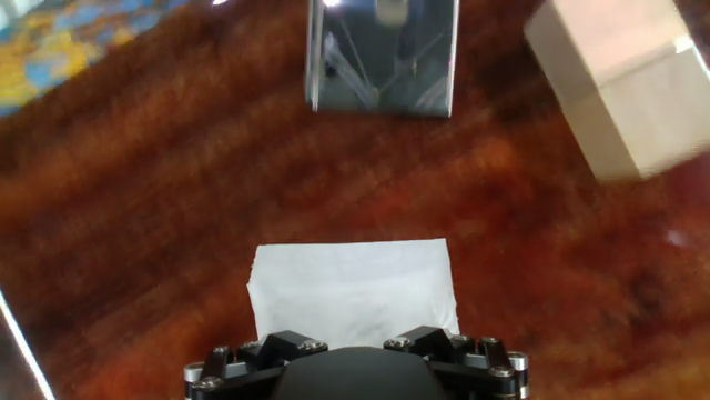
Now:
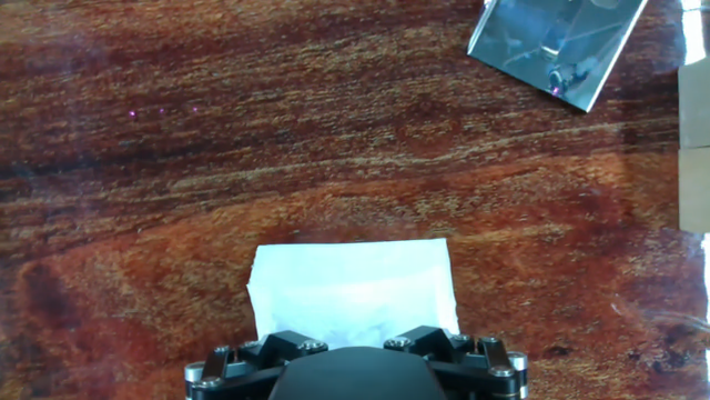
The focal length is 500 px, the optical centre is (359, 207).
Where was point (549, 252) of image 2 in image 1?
[477, 254]
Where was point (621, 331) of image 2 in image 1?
[583, 301]
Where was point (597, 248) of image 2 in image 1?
[520, 229]
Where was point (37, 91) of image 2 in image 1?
out of view
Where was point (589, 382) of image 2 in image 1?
[574, 364]
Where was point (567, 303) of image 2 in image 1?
[517, 296]
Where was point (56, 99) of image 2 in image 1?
out of view
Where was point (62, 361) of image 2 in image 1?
out of view
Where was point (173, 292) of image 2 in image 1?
out of view
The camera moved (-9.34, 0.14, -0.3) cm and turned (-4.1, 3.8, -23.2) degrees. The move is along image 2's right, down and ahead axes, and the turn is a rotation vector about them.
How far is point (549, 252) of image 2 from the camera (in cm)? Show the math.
In image 1: (477, 254)
Lens distortion: small
With the camera's turn undone = (477, 254) rotated by (4.1, -3.8, 23.2) degrees = (422, 254)
Shift in x = 422 - 549 = -127 px
Pixels from centre = 422 - 359 = 63 px
Depth = (focal length * move right - pixels from centre * move ahead) / shift = (500 * (-9.34) - 63 * (-0.3)) / (-127) = (-4670 - (-18.9)) / (-127) = -4651.1 / (-127) = 36.6 cm
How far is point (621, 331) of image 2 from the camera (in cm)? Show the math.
In image 1: (583, 301)
Lens distortion: small
With the camera's turn undone = (583, 301) rotated by (4.1, -3.8, 23.2) degrees = (496, 334)
Shift in x = 496 - 621 = -125 px
Pixels from centre = 496 - 359 = 137 px
Depth = (focal length * move right - pixels from centre * move ahead) / shift = (500 * (-9.34) - 137 * (-0.3)) / (-125) = (-4670 - (-41.1)) / (-125) = -4628.9 / (-125) = 37.0 cm
